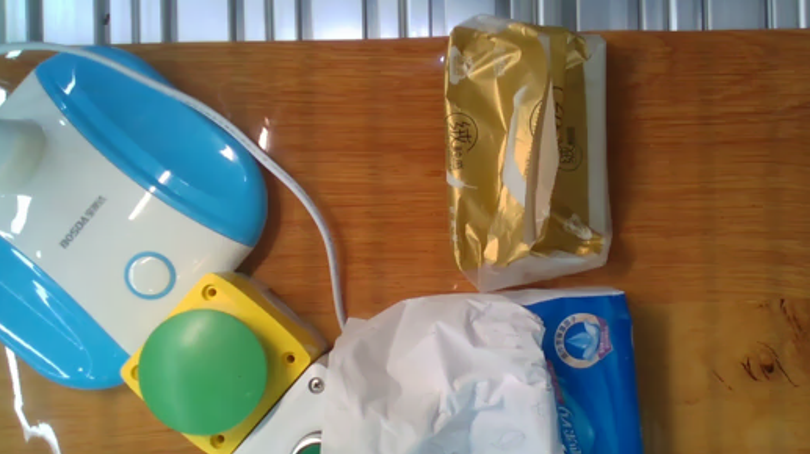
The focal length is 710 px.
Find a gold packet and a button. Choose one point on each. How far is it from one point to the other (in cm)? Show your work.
Gold packet: at (525, 71), depth ≈ 38.2 cm
Button: at (149, 274), depth ≈ 39.1 cm
Difference in the image plane ≈ 23.4 cm
Depth difference = 39.1 - 38.2 = 0.9 cm
Straight-line distance = sqrt(difference in the image plane^2 + depth difference^2) = sqrt(23.4^2 + 0.9^2) = 23.4 cm
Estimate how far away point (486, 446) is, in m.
0.376
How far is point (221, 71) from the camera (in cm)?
42.3
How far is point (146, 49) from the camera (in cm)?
42.2
